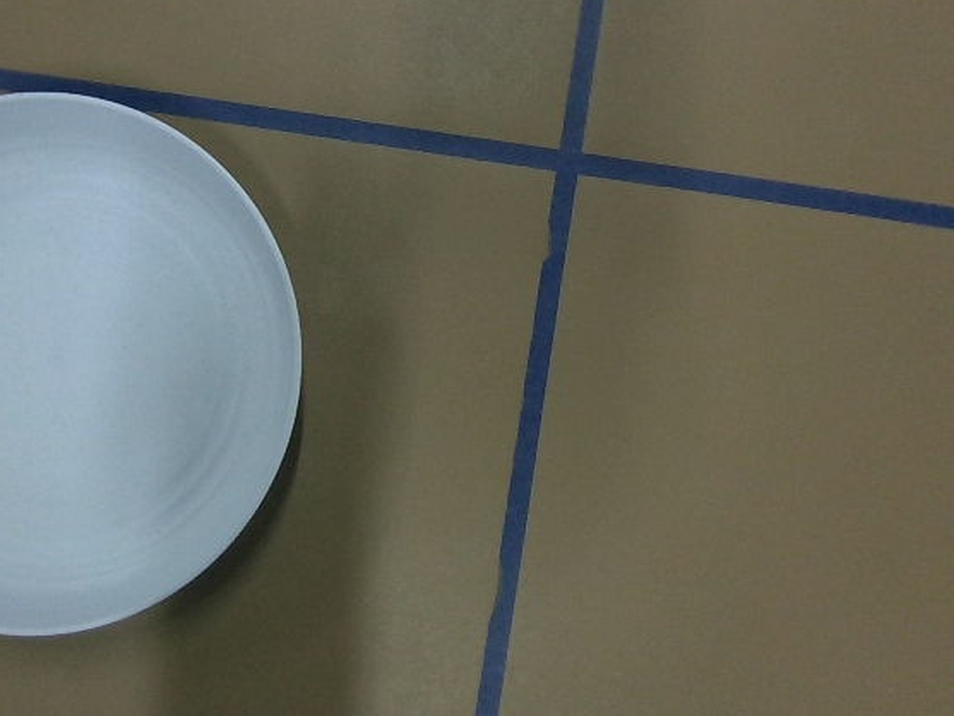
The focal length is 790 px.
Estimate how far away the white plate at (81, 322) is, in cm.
33.3
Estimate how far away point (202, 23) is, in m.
0.367
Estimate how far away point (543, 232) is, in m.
0.358
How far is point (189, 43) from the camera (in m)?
0.367
